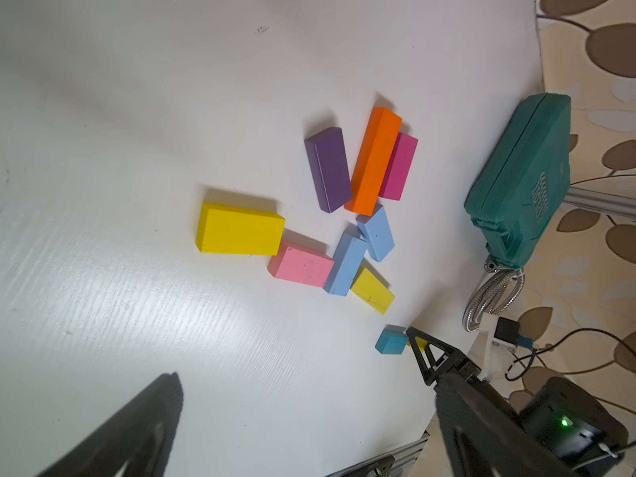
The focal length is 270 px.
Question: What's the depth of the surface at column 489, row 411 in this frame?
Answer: I'd say 0.076 m.

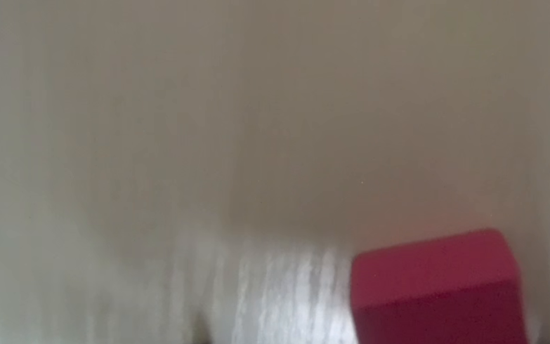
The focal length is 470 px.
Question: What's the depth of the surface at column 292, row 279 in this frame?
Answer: I'd say 0.097 m.

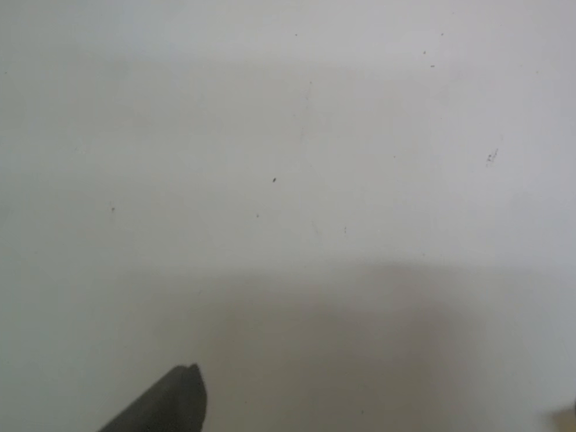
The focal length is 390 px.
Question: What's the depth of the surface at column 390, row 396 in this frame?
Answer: I'd say 0.138 m.

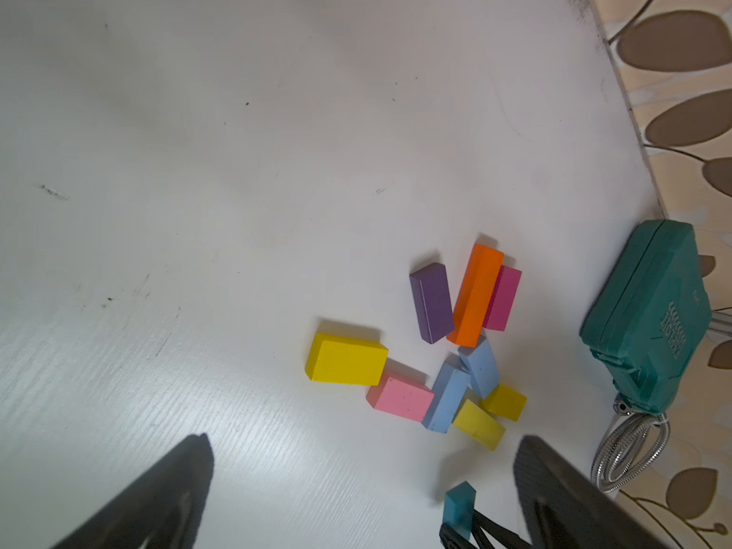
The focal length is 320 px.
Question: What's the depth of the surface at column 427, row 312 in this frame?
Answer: I'd say 0.264 m.

